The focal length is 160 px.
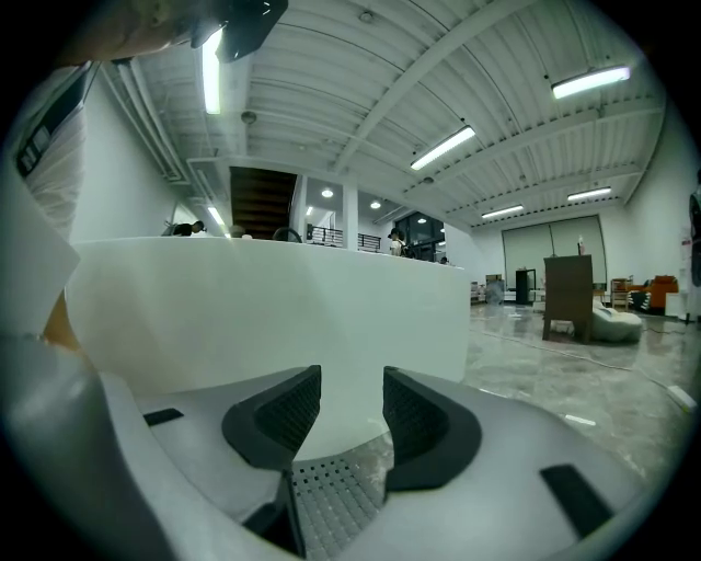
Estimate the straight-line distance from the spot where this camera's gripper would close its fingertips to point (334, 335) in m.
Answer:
0.254

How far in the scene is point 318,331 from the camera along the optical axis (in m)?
0.333

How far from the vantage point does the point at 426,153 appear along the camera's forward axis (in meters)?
2.046

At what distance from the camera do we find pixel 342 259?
362 millimetres

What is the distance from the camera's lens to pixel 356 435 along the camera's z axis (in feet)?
1.262

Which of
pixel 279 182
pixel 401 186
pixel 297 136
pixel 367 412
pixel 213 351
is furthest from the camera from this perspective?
pixel 401 186

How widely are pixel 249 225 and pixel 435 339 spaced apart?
13.800 ft

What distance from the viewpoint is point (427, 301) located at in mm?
520

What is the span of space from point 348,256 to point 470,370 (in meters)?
0.984

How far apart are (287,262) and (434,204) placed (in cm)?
508.4

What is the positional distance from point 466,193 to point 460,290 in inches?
171.14

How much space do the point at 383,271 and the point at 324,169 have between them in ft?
10.402

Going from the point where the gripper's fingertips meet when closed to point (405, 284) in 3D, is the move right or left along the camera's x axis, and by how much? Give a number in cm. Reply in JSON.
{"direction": "right", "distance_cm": 16.3}

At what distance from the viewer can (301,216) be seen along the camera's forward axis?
2.741 m

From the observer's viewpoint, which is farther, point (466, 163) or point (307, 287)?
point (466, 163)

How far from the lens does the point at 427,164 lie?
2.673 meters

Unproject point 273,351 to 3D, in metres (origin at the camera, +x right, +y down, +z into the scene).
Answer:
(-0.150, 0.125, 0.287)

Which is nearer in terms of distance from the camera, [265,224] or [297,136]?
[297,136]

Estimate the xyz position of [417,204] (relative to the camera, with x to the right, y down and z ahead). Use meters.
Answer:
(1.742, -2.146, 3.943)

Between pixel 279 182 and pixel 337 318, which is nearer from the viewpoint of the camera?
pixel 337 318

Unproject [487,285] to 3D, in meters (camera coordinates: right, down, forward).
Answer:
(4.789, -0.004, 4.864)

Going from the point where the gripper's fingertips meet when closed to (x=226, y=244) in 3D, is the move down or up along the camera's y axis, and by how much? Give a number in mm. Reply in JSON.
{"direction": "up", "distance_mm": 125}

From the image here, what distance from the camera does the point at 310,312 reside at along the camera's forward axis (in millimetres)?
325

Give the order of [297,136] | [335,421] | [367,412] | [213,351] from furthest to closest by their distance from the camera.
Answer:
1. [297,136]
2. [367,412]
3. [335,421]
4. [213,351]

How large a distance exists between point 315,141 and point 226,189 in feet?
7.255

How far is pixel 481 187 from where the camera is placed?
3.043m

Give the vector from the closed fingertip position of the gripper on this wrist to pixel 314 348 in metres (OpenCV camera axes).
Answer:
(-0.070, 0.080, 0.222)
